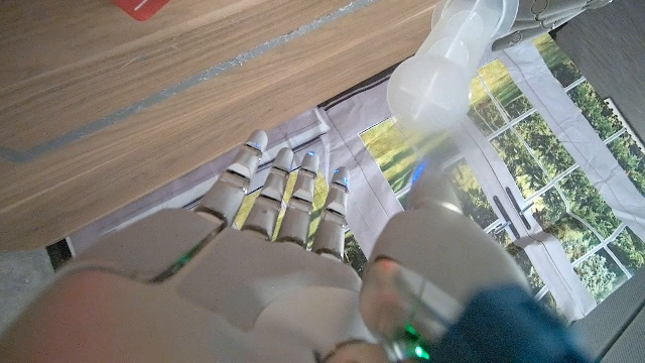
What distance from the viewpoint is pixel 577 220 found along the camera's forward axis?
63.5 cm

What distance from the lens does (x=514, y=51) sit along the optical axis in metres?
0.754

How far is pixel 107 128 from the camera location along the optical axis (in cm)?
34.4

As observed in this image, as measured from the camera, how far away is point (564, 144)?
69.3cm

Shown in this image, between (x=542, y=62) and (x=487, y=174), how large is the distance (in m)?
0.463

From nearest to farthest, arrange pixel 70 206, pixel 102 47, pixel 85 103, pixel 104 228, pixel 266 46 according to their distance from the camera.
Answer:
pixel 102 47, pixel 85 103, pixel 266 46, pixel 70 206, pixel 104 228

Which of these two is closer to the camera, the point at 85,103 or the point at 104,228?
the point at 85,103

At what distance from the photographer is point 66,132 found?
31.4 cm

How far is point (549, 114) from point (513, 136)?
16.8 cm

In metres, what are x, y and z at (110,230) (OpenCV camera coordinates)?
(-0.503, 0.088, 0.526)

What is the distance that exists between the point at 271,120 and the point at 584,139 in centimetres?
95.4

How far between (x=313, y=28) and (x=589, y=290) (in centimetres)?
89.6

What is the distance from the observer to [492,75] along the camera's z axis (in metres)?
0.721

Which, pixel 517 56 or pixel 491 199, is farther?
pixel 517 56

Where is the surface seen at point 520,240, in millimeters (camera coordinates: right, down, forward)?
(526, 128, 612)

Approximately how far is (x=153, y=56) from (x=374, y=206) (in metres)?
0.504

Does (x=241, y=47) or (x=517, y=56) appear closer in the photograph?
(x=241, y=47)

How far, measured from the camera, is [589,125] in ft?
2.366

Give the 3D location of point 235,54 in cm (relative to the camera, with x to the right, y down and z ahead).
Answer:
(-14.6, -20.0, 36.2)

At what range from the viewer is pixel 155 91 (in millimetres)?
338

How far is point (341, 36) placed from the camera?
0.469 meters

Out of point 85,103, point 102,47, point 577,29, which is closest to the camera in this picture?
point 102,47

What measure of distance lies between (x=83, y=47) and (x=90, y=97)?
0.226 feet
